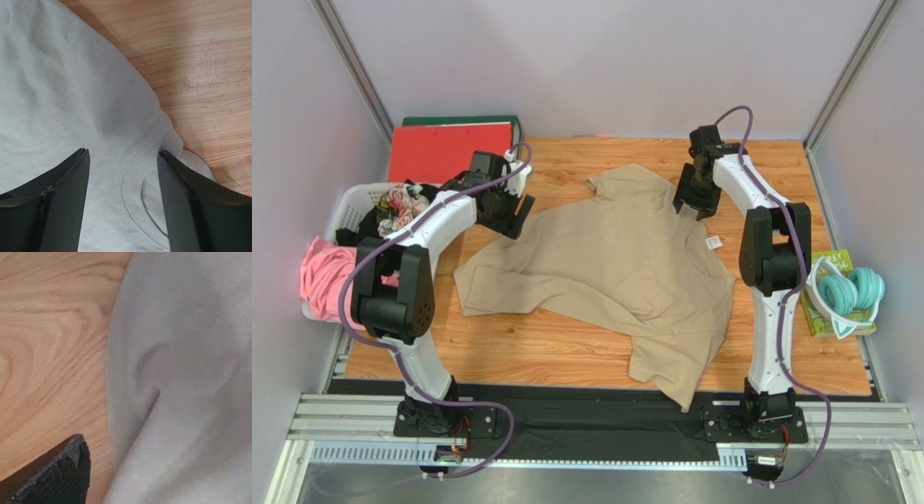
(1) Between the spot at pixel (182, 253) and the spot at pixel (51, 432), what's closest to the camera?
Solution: The spot at pixel (182, 253)
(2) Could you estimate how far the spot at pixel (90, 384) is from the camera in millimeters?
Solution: 226 mm
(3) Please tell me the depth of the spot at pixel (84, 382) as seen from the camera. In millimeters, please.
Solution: 226 mm
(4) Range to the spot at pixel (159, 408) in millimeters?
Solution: 222 mm
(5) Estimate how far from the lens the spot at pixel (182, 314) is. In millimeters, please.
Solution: 209 mm
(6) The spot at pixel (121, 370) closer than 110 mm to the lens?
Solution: No
